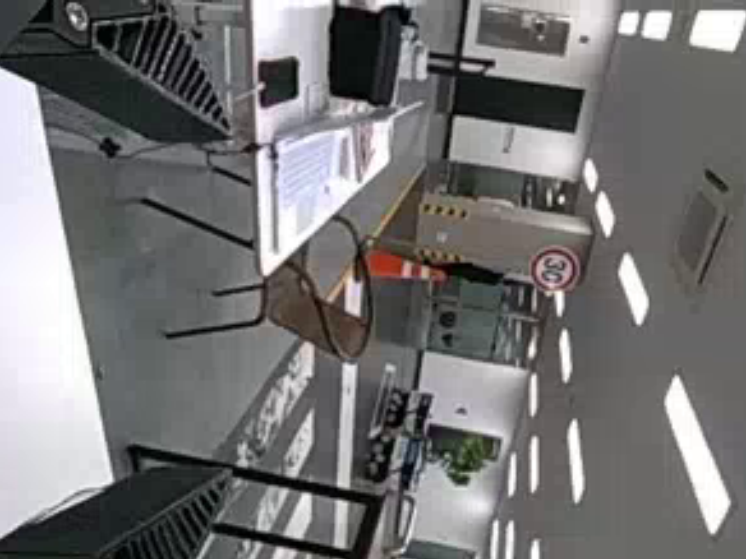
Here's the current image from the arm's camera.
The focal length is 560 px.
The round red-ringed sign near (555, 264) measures 41.1cm across.
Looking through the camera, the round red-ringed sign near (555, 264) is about 499.1cm away.
